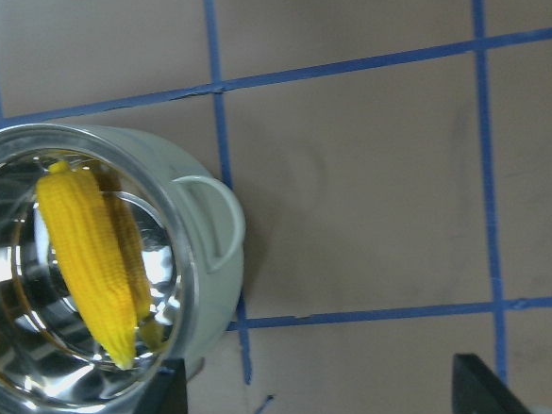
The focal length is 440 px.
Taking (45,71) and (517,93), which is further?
(45,71)

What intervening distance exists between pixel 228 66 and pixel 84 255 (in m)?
0.217

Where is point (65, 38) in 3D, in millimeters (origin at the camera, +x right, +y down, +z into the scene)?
(-215, -172, 450)

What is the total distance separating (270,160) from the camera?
42.5 cm

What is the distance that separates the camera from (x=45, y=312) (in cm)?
42.2

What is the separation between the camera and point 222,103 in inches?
16.86

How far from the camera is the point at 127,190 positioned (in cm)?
40.2

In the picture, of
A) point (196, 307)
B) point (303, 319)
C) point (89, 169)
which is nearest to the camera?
point (196, 307)

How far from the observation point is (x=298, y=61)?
41.2 cm

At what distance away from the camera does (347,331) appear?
1.397 ft

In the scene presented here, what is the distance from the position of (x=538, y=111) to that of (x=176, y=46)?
339 millimetres

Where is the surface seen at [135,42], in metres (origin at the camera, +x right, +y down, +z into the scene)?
(-0.140, -0.163, 0.438)

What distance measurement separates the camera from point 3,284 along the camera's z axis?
0.401 m

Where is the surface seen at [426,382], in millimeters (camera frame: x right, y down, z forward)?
(144, 169, 417)

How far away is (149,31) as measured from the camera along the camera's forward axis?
0.435 m

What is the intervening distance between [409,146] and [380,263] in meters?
0.113

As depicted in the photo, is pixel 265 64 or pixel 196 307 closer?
pixel 196 307

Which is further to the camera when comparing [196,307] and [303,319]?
[303,319]

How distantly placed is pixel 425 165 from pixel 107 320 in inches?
12.24

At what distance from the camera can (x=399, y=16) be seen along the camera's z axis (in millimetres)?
393

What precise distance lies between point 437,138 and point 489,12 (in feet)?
0.380

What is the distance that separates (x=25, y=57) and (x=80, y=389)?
0.337 metres

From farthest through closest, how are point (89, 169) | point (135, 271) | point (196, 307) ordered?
point (135, 271)
point (89, 169)
point (196, 307)
